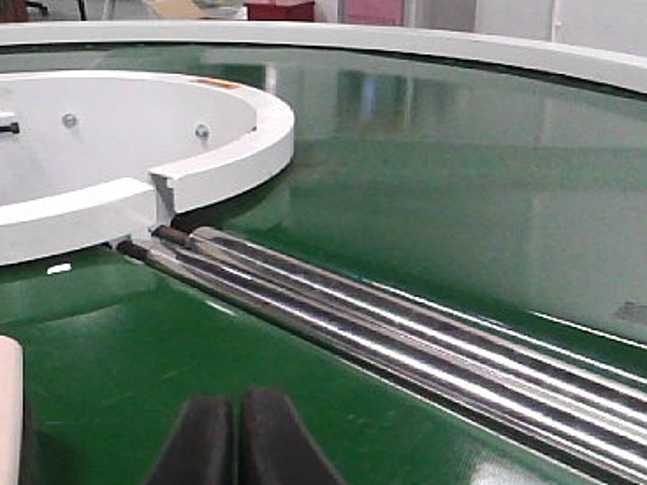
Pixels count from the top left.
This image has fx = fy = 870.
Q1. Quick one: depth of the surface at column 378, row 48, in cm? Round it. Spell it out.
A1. one hundred fifty-two centimetres

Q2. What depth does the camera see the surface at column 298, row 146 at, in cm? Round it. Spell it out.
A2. ninety-four centimetres

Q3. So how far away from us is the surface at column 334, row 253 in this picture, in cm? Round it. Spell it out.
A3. sixty-six centimetres

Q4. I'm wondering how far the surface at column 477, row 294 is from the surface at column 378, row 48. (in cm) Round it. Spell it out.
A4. ninety-nine centimetres

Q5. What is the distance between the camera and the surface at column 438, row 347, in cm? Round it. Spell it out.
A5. fifty-two centimetres

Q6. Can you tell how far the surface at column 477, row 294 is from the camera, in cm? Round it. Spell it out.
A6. sixty centimetres

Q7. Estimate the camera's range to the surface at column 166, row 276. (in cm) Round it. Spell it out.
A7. sixty-one centimetres

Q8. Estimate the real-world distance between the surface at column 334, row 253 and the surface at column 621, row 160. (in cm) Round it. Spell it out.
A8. thirty-seven centimetres

